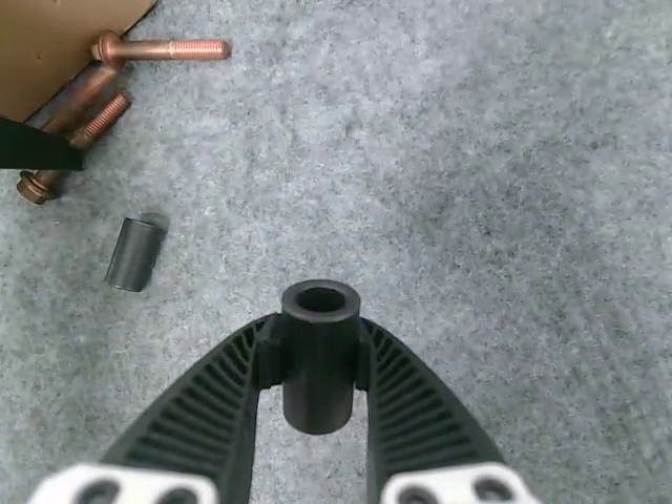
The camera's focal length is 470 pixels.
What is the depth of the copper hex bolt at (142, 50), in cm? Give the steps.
Actual size ≈ 7.5 cm
Opposite edges: (91, 47), (225, 57)
Size in the image = √((225 - 91)² + (57 - 47)²) = 134 px
Depth = focal length × actual size / size in the image = 470 × 7.5 / 134 = 26.3 cm
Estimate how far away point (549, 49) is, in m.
0.21
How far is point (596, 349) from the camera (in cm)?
19.0
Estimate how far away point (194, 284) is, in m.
0.24
